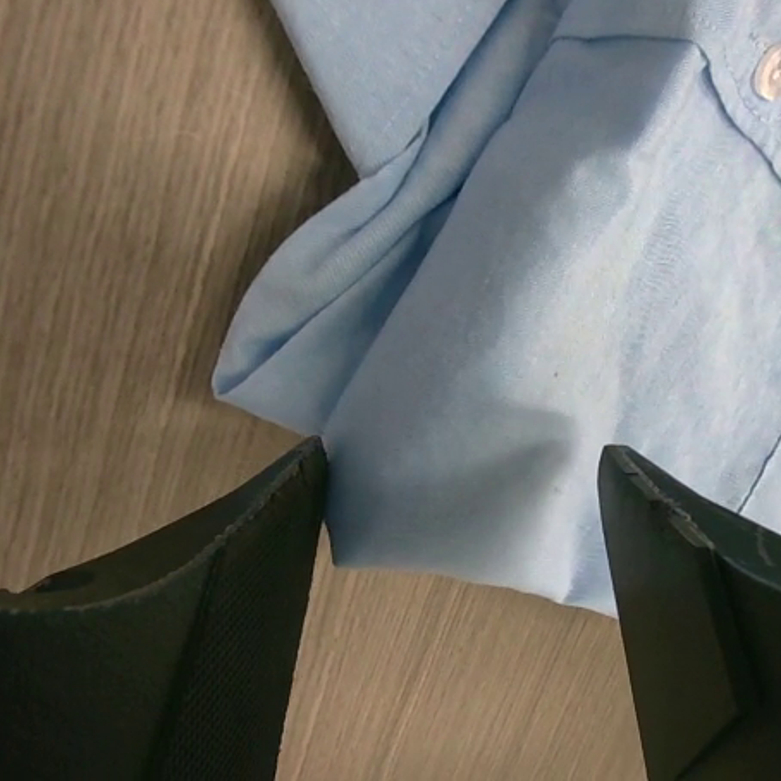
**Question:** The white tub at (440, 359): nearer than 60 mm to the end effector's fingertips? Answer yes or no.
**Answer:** No white tub visible

